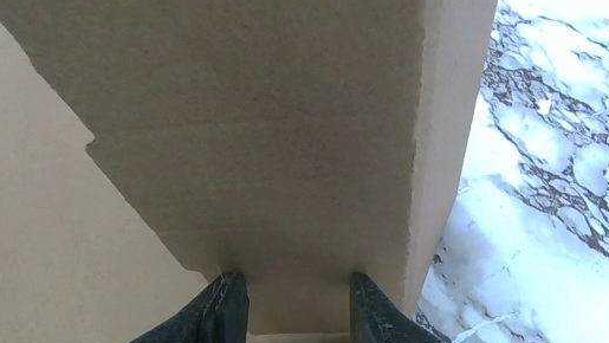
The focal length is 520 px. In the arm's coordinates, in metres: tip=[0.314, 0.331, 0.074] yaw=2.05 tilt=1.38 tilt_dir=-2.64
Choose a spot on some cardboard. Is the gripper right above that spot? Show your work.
Cardboard: at (260, 59)
Going straight down, the gripper lands at: (296, 284)
Error right in the picture ~ 0.010 m (as if seen from straight overhead; perspective puts the point's pixel left of the landing spot)
Error up in the picture ~ 0.002 m
Picture right, in the arm's axes = (cos(yaw), sin(yaw)) = (cos(2.05), sin(2.05)) = (-0.461, 0.887)
Picture up, in the arm's axes = (-sin(yaw), cos(yaw)) = (-0.887, -0.461)
Move = error right * picture right + error up * picture up = 0.010 * (-0.461, 0.887) + 0.002 * (-0.887, -0.461) = (-0.006, 0.008) m
New position = tip + move = (0.314, 0.331) + (-0.006, 0.008) = (0.308, 0.339) m
Length of the move = sqrt((-0.006)**2 + 0.008**2) = 0.010 m
Lined up (within 0.02 m)? 0.010 < 0.02, so yes
